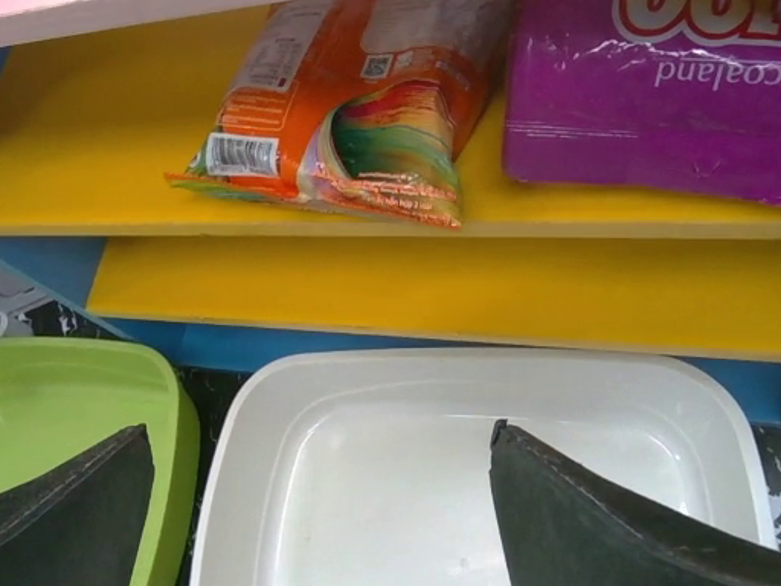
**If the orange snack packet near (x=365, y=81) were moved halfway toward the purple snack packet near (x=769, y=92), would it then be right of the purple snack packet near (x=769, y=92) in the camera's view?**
No

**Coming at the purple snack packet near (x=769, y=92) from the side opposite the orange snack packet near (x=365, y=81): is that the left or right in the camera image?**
Right

